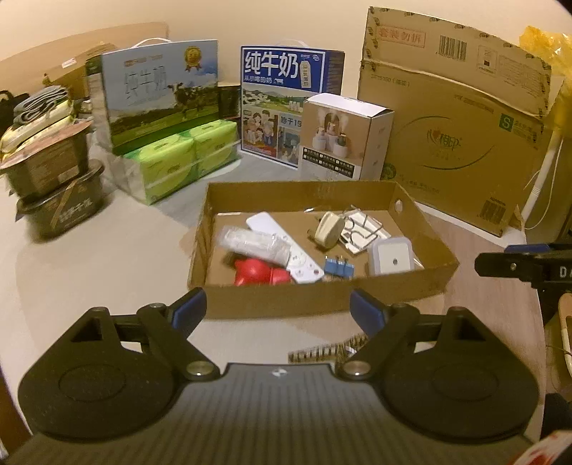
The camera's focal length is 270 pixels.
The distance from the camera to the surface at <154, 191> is 45.2 cm.
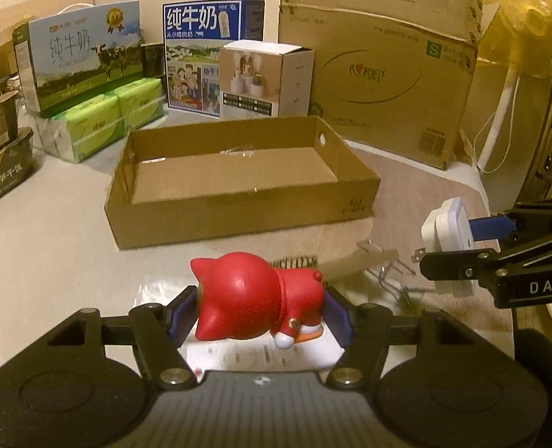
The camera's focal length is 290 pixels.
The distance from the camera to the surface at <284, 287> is 13.6 cm.
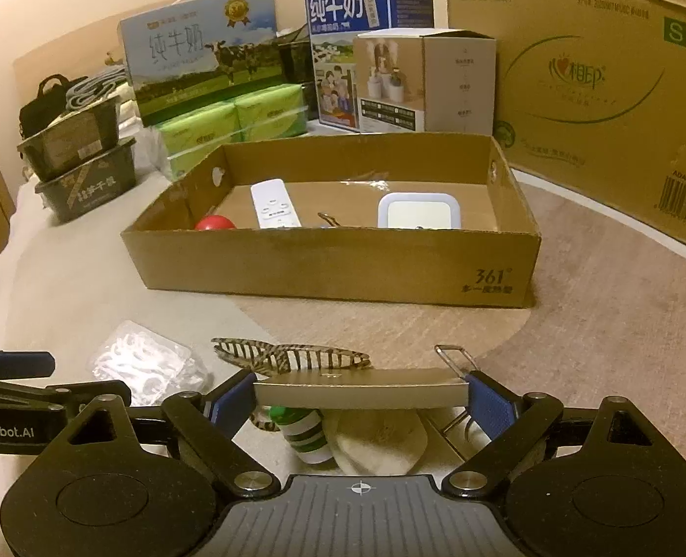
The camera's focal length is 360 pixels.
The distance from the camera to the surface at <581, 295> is 25.2 cm.
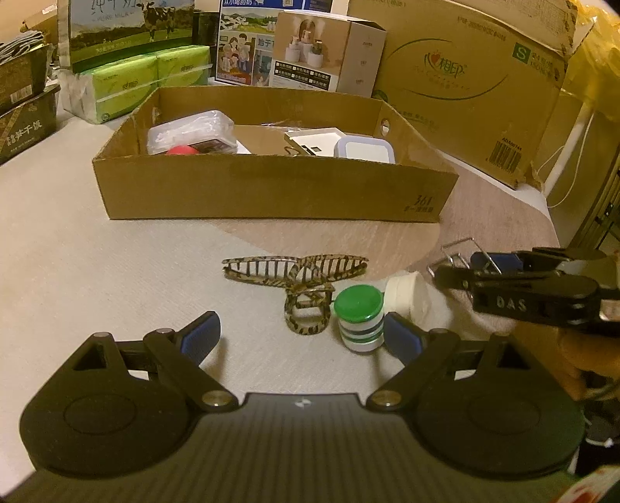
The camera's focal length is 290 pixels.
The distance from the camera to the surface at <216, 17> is 46.6 cm.
